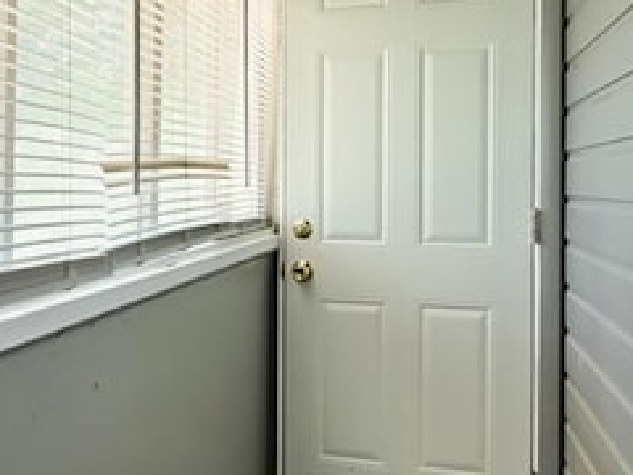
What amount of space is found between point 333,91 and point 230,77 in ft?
1.83

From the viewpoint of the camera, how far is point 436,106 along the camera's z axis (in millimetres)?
2553

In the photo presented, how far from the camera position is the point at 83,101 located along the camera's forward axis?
1154 mm

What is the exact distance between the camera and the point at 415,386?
268cm

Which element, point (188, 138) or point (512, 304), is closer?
point (188, 138)

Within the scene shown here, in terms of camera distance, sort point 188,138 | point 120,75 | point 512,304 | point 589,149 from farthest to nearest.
1. point 512,304
2. point 589,149
3. point 188,138
4. point 120,75

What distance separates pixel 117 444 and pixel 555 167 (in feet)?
5.70

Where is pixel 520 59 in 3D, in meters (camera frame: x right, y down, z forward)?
(0.64, -0.60, 2.51)

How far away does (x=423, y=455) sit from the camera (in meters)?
2.69

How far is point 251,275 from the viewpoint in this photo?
239cm

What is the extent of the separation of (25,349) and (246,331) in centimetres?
136

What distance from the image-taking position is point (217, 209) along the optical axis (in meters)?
2.05

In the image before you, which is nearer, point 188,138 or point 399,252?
point 188,138

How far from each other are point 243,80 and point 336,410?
1.23m

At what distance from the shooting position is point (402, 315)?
8.70 ft

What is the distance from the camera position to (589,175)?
213 cm

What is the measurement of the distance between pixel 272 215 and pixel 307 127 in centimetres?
34

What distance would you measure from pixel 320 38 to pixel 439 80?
1.43 ft

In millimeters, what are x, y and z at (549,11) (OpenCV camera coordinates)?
(724, -741, 2475)

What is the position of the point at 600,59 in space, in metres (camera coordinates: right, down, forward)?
(0.70, -0.47, 1.99)

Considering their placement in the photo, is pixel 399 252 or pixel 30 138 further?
pixel 399 252

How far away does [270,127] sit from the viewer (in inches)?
103

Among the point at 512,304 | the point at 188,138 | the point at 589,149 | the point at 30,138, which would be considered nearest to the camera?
the point at 30,138
